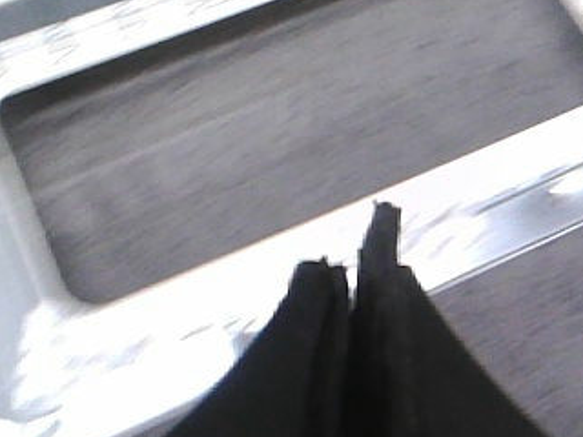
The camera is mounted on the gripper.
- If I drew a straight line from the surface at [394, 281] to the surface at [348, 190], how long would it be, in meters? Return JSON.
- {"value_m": 0.234}
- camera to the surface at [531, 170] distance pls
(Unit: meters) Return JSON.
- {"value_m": 0.311}
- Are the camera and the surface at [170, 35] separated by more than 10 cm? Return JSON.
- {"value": true}
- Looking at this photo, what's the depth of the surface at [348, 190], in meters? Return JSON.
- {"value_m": 0.346}
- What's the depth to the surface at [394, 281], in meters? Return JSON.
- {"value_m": 0.114}
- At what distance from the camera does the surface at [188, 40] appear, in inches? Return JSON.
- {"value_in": 14.6}
